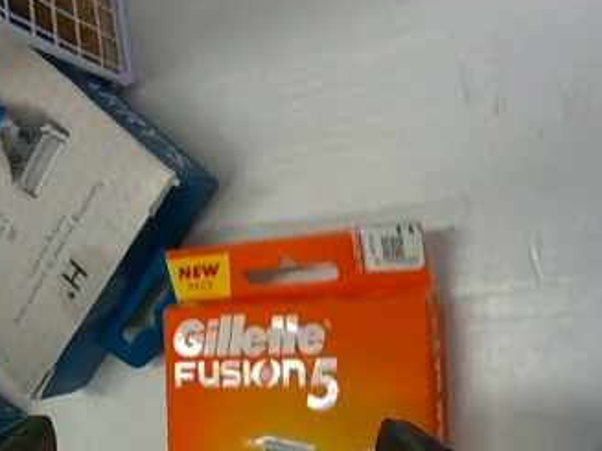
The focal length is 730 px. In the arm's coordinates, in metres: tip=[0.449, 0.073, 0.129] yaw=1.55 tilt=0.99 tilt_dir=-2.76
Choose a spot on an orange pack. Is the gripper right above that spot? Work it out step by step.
Orange pack: pixel (302, 341)
Going straight down, the gripper lands at: (367, 391)
Error right in the picture ~ -0.023 m
Error up in the picture ~ 0.017 m
Picture right, in the arm's axes = (cos(yaw), sin(yaw)) = (cos(1.55), sin(1.55)) = (0.021, 1.000)
Picture up, in the arm's axes = (-sin(yaw), cos(yaw)) = (-1.000, 0.021)
Move = error right * picture right + error up * picture up = -0.023 * (0.021, 1.000) + 0.017 * (-1.000, 0.021) = (-0.017, -0.023) m
Target = tip + move = (0.449, 0.073) + (-0.017, -0.023) = (0.432, 0.050) m
Length of the move = sqrt((-0.017)**2 + (-0.023)**2) = 0.029 m
Lined up (within 0.02 m)? 0.029 >= 0.02, so no
